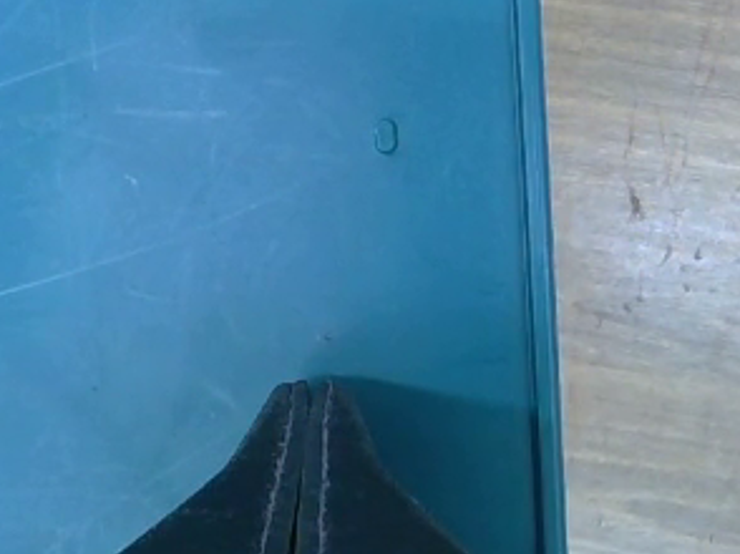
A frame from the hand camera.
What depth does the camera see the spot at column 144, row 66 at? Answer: ~15.5 centimeters
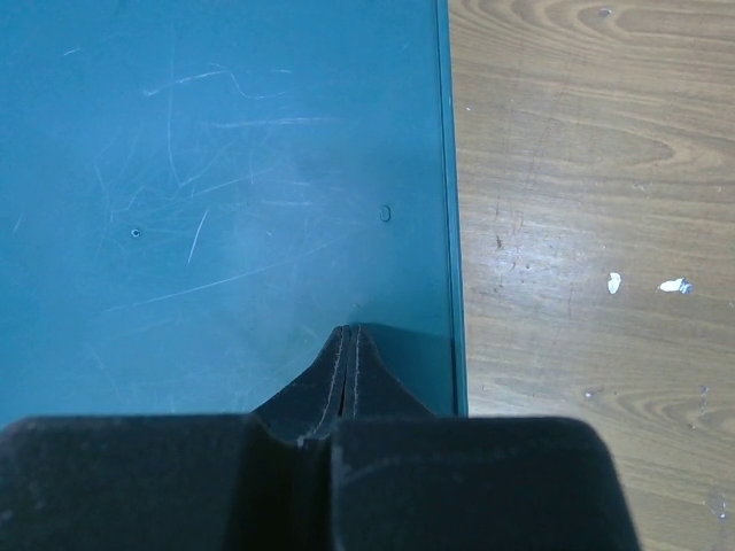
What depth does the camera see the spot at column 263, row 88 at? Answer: ~15.4 centimeters
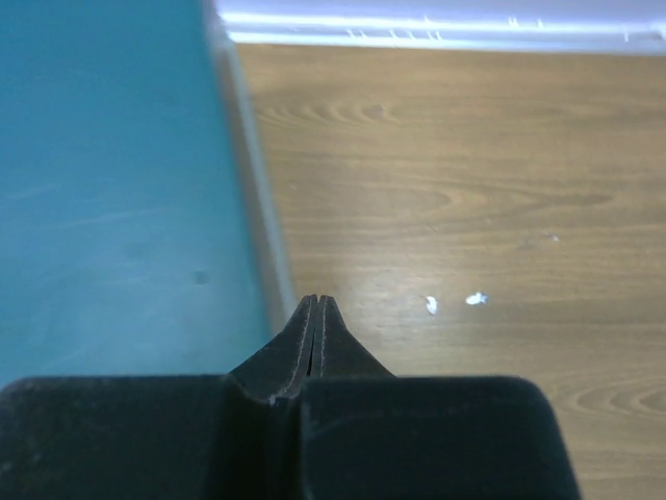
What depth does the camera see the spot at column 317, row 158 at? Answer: ~33.7 centimeters
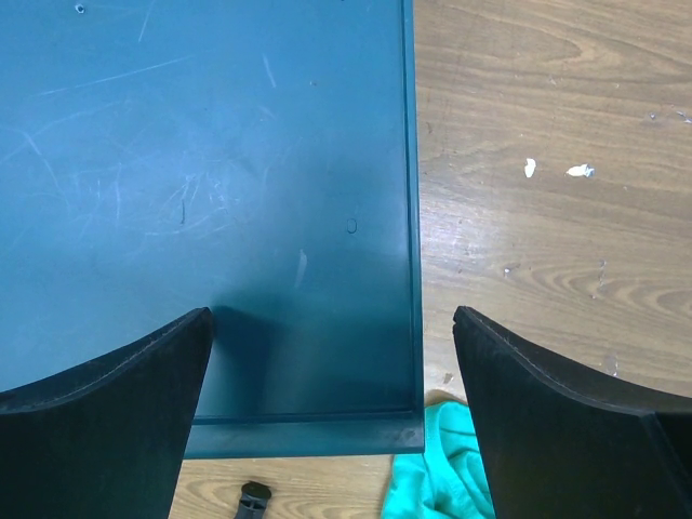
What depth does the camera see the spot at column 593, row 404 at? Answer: ~6.5 centimeters
